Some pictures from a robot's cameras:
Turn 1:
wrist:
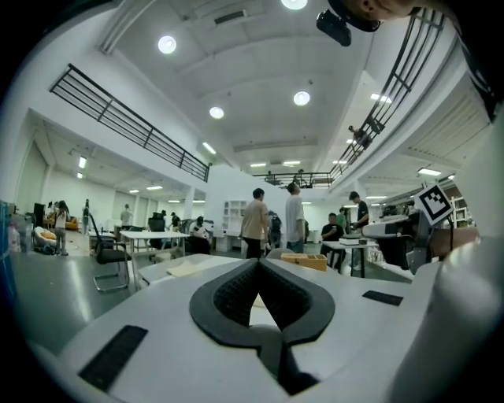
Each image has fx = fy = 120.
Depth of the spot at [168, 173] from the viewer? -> About 3.34 m.
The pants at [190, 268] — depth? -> About 0.65 m.
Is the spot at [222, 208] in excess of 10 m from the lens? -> No.
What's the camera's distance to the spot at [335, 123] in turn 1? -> About 3.94 m.
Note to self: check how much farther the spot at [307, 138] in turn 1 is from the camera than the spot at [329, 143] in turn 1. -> About 1.32 m.
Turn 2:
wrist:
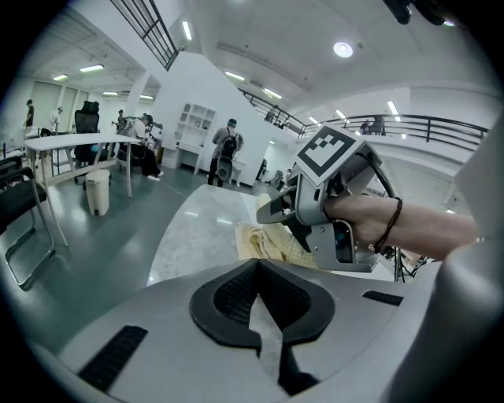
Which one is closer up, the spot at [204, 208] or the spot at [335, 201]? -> The spot at [335, 201].
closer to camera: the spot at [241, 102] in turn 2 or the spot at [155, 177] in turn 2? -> The spot at [155, 177] in turn 2.
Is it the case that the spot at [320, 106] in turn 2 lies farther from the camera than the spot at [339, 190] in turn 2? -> Yes.
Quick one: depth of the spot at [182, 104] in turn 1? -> About 3.55 m.
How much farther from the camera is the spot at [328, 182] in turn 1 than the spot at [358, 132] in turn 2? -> 2.62 m.
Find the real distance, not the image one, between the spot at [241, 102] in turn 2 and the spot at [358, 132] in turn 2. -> About 3.87 m.
